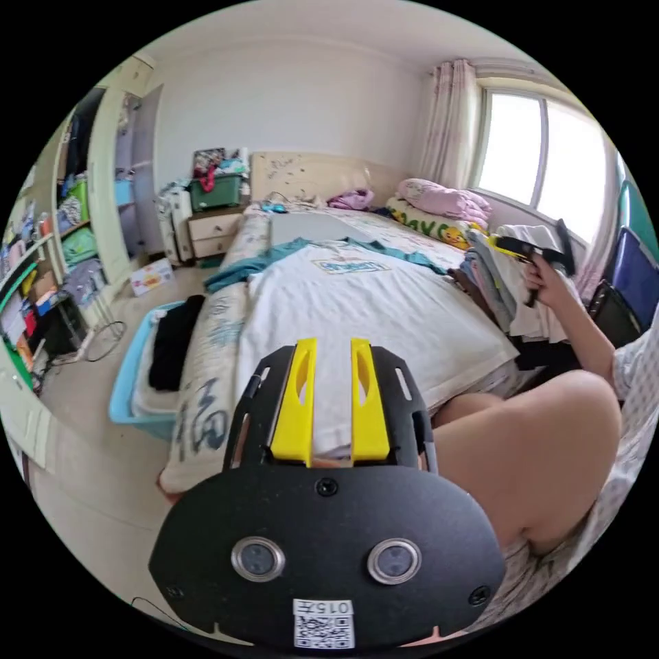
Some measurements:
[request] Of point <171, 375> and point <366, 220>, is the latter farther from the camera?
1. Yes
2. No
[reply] 1.
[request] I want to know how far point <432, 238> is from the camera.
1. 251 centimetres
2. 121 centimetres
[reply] 2.
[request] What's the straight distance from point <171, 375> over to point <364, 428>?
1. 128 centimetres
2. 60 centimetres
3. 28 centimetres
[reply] 2.
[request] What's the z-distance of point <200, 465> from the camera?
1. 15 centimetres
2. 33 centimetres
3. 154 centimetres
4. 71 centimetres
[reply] 1.
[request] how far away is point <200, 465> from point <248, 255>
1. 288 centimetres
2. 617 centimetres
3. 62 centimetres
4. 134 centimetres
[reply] 3.
